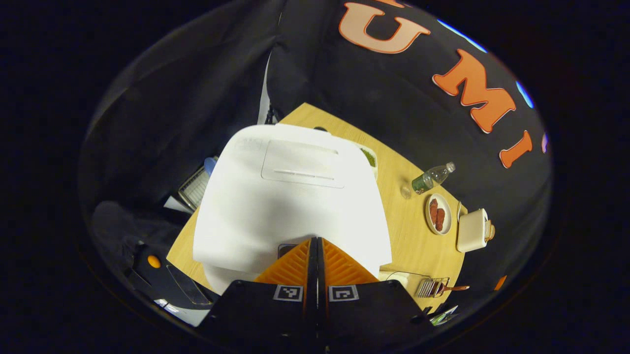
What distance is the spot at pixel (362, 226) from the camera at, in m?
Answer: About 0.184 m.
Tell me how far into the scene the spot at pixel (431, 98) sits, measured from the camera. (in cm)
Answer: About 39.5 cm.
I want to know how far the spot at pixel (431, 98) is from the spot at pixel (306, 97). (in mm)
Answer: About 618 mm.
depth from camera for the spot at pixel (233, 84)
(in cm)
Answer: About 55.4 cm.
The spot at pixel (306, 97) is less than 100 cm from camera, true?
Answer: Yes.
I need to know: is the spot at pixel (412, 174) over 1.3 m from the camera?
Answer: No.
